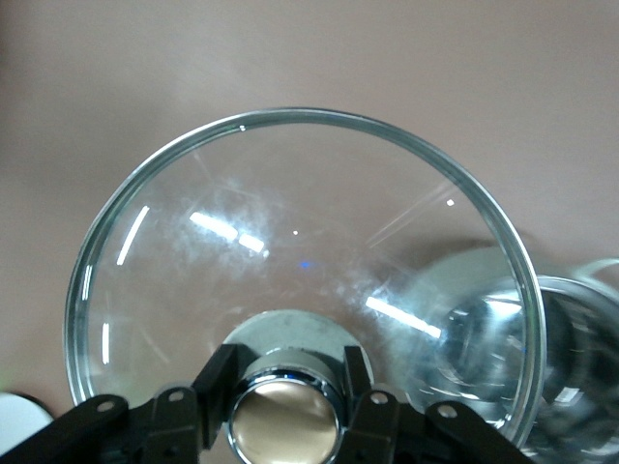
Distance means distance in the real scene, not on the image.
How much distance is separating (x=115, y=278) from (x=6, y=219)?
482 mm

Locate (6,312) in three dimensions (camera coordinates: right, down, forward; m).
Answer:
(-0.466, 0.117, 0.565)

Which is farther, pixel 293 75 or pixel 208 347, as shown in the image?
pixel 293 75

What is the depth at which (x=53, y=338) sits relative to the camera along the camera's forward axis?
56.2 cm

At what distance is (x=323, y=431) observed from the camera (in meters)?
0.132

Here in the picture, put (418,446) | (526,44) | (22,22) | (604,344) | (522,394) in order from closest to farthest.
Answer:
(418,446) < (522,394) < (604,344) < (526,44) < (22,22)

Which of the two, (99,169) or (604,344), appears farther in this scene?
(99,169)

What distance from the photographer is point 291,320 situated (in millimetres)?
158

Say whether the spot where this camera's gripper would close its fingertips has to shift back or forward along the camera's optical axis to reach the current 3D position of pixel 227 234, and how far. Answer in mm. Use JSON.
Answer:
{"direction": "forward", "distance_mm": 33}

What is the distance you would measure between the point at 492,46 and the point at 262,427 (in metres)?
0.460

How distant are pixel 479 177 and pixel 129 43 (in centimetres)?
46.7

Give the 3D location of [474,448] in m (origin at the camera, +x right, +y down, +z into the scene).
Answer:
(0.040, 0.053, 0.092)

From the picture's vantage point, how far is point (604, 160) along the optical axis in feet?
1.400

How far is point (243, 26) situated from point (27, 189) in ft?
1.242

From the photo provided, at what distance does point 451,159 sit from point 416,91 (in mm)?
304

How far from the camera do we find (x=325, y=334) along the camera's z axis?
0.510ft

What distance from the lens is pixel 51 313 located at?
55.5cm

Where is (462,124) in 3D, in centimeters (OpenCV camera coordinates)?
(17.7, -13.2, 43.9)

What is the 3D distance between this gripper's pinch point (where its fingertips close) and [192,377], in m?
0.087

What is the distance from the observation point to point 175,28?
46.2cm

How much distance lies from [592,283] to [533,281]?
207 mm

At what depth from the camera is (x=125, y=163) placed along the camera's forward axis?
1.636ft

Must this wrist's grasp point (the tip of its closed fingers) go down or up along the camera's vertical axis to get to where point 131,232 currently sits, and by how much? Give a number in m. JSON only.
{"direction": "up", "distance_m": 0.064}

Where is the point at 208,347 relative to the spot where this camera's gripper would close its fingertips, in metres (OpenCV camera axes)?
(-0.053, 0.006, 0.065)

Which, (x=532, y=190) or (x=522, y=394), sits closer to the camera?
(x=522, y=394)

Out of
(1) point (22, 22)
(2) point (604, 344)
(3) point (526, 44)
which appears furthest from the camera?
(1) point (22, 22)

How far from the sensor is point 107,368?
0.666ft
